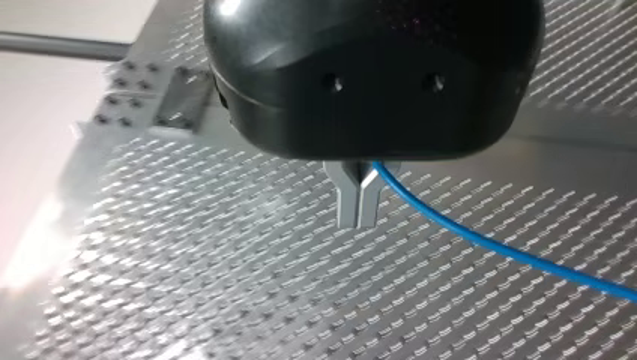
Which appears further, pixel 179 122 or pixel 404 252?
pixel 179 122

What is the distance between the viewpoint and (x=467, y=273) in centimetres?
41.3

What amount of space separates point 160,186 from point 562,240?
40.0cm

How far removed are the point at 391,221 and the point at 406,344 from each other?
11.8 centimetres

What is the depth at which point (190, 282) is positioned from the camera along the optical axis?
0.419m

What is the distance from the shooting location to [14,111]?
0.566m

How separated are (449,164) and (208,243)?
26.0 cm

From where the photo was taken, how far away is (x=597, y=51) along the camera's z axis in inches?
22.32

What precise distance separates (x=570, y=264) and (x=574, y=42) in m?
0.317

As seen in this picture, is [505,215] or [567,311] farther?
[505,215]

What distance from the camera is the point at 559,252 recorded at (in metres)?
0.421

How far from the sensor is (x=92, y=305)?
0.409 meters

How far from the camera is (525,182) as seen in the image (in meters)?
0.465

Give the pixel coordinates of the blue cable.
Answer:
(481, 240)

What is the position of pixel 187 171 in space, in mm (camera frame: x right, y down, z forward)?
(-145, -24, 486)

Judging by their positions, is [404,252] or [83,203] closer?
[404,252]

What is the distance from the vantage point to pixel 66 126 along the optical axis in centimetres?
54.9

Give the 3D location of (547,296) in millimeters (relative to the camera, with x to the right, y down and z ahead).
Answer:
(196, 89, 400)
